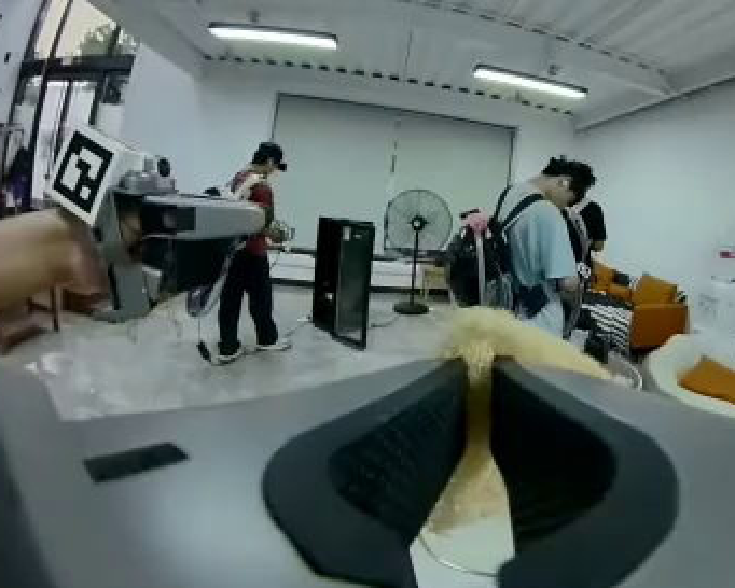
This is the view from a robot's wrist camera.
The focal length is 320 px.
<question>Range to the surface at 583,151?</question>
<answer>About 3.745m from the camera.</answer>
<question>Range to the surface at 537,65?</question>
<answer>About 2.572m from the camera.</answer>
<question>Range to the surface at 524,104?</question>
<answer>About 3.799m from the camera.</answer>
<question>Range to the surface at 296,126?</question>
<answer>About 4.439m from the camera.</answer>
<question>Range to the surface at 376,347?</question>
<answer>About 3.105m from the camera.</answer>
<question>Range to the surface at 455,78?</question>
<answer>About 3.474m from the camera.</answer>
